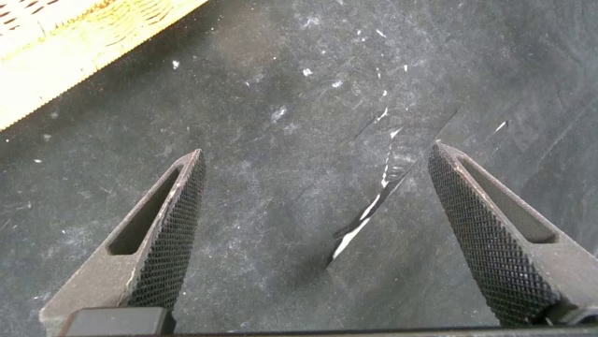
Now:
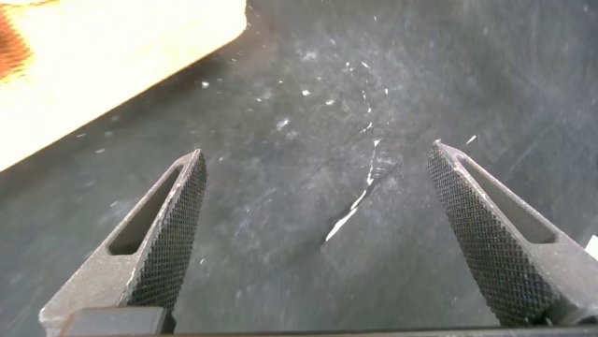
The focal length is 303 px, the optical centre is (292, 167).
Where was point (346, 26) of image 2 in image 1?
out of view
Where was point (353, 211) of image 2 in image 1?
[365, 220]
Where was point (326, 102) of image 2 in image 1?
[332, 84]
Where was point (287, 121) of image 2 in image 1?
[284, 110]
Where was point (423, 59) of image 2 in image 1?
[451, 24]
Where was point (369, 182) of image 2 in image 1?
[384, 184]
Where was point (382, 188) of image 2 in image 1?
[399, 191]
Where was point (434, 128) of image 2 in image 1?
[461, 114]
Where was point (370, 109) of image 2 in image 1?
[386, 92]
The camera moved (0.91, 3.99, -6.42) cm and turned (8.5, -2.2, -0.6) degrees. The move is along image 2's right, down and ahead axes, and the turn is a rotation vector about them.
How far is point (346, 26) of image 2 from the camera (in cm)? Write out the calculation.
In image 1: out of view, so can't triangulate
Depth ≈ 37.0 cm
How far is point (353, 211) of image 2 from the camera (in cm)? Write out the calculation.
In image 1: (365, 220)
Lens distortion: small
Without the rotation = (365, 220) rotated by (-8.5, 2.2, 0.6) degrees = (380, 270)
Disparity in y = 270 − 211 = 59 px
Pixels from centre = 270 − 167 = 103 px
Depth = (focal length × move down − pixels from centre × move ahead) ÷ disparity = (303 × 3.99 − 103 × (-6.42)) ÷ 59 = (1208.97 − (-661.26)) ÷ 59 = 1870.23 ÷ 59 = 31.7 cm
